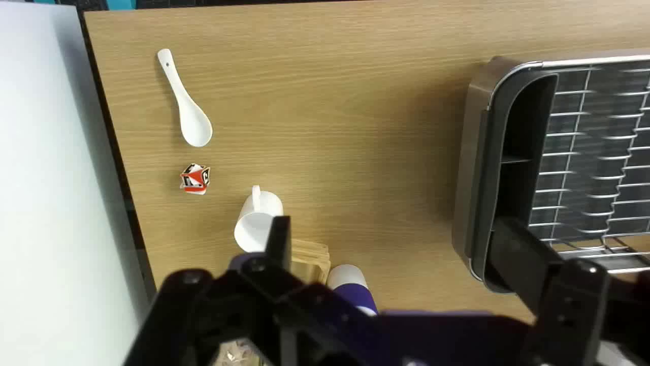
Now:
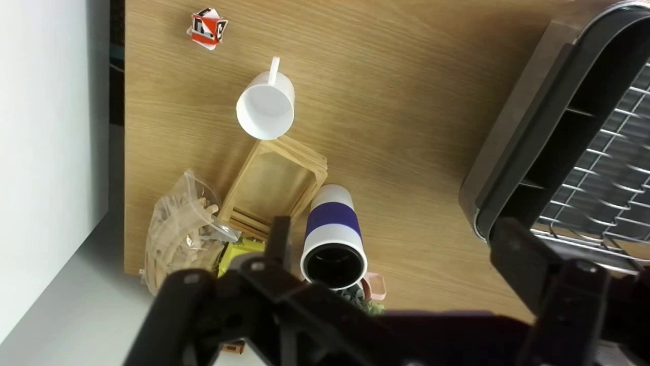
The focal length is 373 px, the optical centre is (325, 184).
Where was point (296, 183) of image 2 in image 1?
[308, 274]
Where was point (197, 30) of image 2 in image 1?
[187, 185]
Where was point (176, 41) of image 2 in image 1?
[175, 194]
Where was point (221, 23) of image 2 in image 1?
[205, 171]
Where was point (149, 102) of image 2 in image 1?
[166, 246]
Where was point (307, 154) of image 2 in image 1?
[308, 249]
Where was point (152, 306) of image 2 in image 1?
on the gripper
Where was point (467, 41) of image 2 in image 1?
[410, 118]
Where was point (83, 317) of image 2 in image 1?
out of view
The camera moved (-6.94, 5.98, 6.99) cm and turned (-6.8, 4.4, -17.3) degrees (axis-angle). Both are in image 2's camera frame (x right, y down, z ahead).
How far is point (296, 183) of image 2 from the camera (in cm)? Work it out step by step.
Same point in image 1: (308, 274)
Lens distortion: small
Without the rotation = (308, 274) rotated by (6.8, -4.4, 17.3) degrees = (261, 216)
Disparity in x = 261 - 296 = -35 px
Pixels from centre = 261 - 325 = -64 px
Depth = (focal length * move right - pixels from centre * move ahead) / disparity = (373 * (-6.94) - (-64) * 6.99) / (-35) = (-2588.62 - (-447.36)) / (-35) = -2141.26 / (-35) = 61.2 cm
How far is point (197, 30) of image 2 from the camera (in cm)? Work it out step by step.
Same point in image 1: (187, 185)
Lens distortion: small
Without the rotation = (187, 185) rotated by (6.8, -4.4, 17.3) degrees = (165, 93)
Disparity in y = 93 - 30 = 63 px
Pixels from centre = 93 - 184 = -91 px
Depth = (focal length * move down - pixels from centre * move ahead) / disparity = (373 * 5.98 - (-91) * 6.99) / 63 = (2230.54 - (-636.09)) / 63 = 2866.63 / 63 = 45.5 cm
